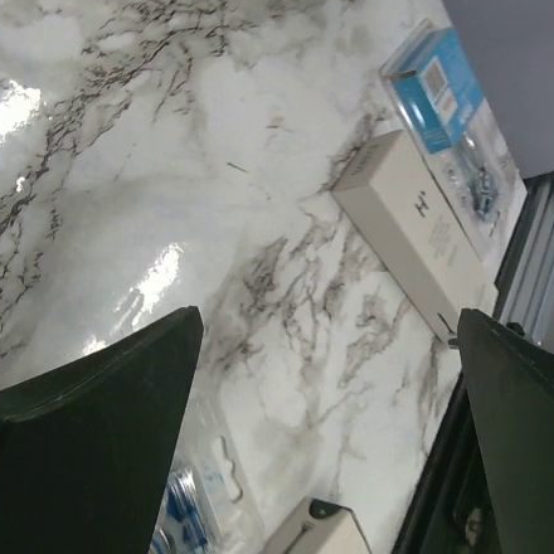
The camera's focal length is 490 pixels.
For alignment with the blue box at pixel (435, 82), the direction of travel is right.
The distance between the lens and the blue box is 38 centimetres.
